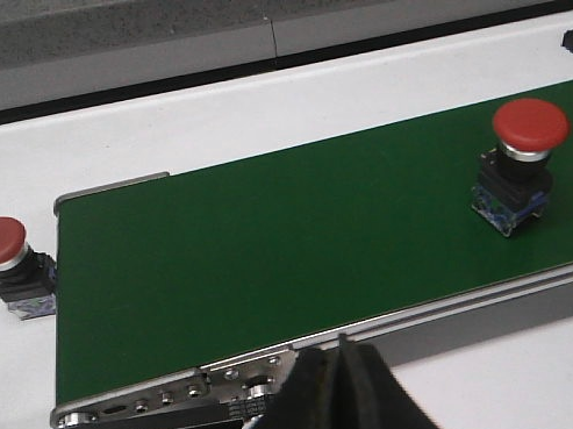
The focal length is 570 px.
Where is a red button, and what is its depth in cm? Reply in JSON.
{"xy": [531, 124], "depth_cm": 28.6}
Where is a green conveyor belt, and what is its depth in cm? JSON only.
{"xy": [234, 258], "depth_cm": 35.2}
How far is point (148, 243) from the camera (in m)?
0.364
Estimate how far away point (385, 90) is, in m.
0.539
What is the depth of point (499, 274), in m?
0.332
